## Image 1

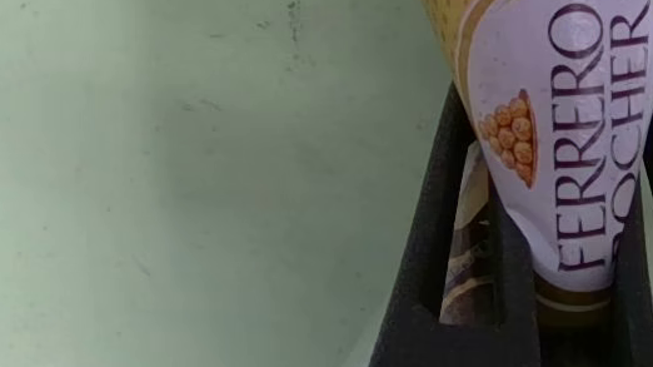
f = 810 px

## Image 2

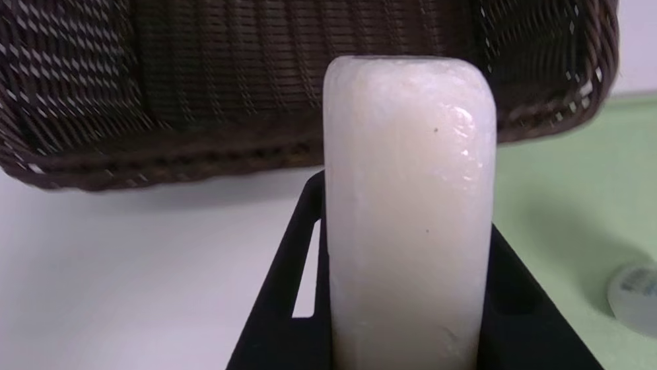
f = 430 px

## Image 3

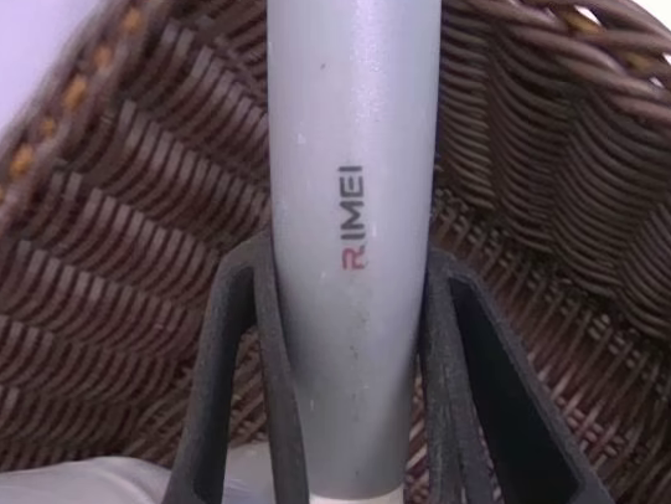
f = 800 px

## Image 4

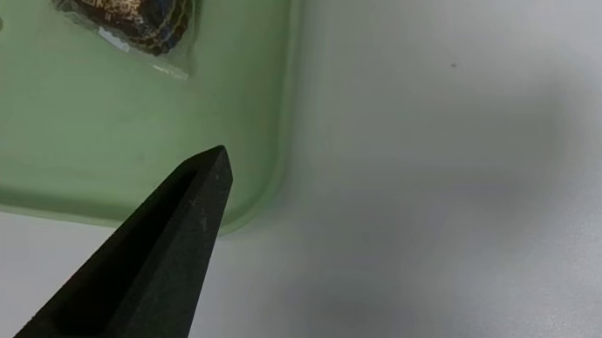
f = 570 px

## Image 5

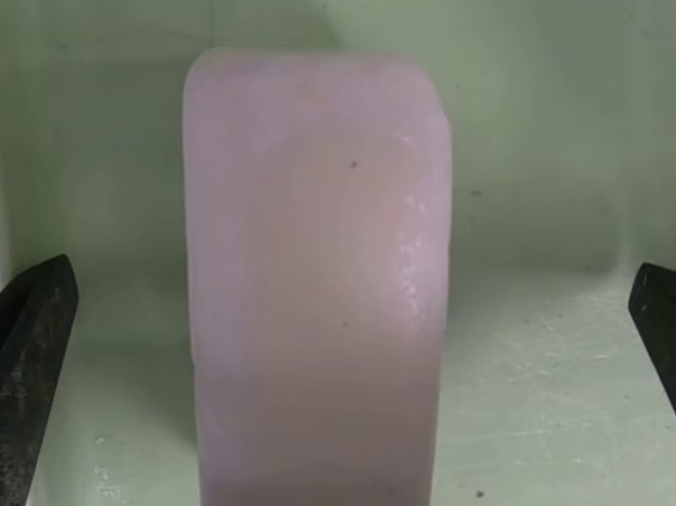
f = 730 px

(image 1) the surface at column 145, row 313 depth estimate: 6 inches
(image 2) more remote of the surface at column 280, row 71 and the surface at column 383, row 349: the surface at column 280, row 71
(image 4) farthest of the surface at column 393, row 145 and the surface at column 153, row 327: the surface at column 393, row 145
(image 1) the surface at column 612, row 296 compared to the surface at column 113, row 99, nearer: the surface at column 612, row 296
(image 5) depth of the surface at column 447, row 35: 5 inches
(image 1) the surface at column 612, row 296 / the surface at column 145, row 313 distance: 4 inches
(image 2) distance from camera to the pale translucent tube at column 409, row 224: 3 inches
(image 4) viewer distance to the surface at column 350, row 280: 8 inches
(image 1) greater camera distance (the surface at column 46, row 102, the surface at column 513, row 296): the surface at column 46, row 102
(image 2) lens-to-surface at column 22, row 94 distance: 9 inches
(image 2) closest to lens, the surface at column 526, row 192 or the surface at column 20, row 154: the surface at column 20, row 154
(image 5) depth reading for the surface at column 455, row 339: 6 inches
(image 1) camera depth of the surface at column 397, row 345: 3 inches
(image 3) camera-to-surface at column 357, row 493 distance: 6 inches
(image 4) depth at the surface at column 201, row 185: 4 inches
